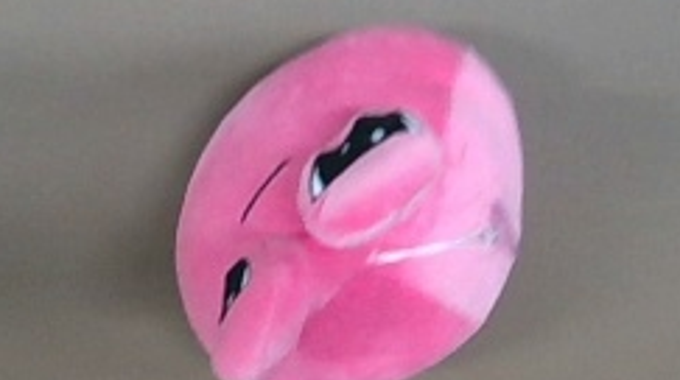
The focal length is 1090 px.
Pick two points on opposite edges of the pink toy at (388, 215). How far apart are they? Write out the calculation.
Physical span ≈ 15.7 cm
Edge pixels: (180, 215), (519, 215)
Span in the image = 519 - 180 = 339 px
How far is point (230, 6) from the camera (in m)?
0.574
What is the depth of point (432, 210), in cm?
45.6
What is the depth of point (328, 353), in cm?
47.8
